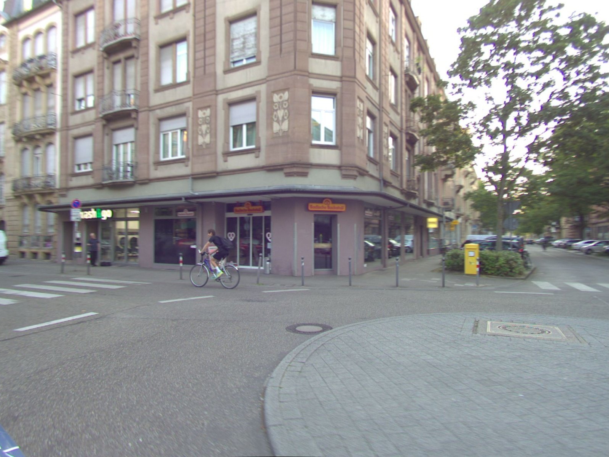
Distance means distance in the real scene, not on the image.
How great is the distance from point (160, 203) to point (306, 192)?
23.1ft

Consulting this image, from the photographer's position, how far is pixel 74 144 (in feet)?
70.2

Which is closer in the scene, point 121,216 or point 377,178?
point 377,178

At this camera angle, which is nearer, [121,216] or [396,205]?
[396,205]

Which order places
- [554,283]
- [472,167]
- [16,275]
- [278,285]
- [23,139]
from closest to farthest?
[278,285] < [554,283] < [16,275] < [472,167] < [23,139]

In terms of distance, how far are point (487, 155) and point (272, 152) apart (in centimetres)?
963

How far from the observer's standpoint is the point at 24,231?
23.9 meters

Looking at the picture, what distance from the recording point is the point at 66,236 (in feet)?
70.7

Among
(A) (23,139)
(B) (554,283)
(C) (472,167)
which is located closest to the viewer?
(B) (554,283)

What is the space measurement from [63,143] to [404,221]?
20607 mm

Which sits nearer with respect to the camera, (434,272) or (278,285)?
(278,285)

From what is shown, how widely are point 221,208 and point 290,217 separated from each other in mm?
3805

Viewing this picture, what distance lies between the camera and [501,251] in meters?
17.4

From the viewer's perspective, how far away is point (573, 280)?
16106 millimetres

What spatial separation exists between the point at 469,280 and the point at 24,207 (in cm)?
2642

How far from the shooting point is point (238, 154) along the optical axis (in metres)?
15.8

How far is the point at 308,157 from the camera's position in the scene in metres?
14.7

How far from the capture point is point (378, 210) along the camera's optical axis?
1898 centimetres

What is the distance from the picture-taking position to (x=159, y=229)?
1761cm

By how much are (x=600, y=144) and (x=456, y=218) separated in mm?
32318

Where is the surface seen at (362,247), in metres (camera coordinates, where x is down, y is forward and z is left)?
(0.76, 15.87, -2.37)

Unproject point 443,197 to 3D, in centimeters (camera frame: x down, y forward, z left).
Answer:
(-287, 3754, -1335)

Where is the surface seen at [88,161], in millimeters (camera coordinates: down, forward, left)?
(-3690, 20892, 12286)
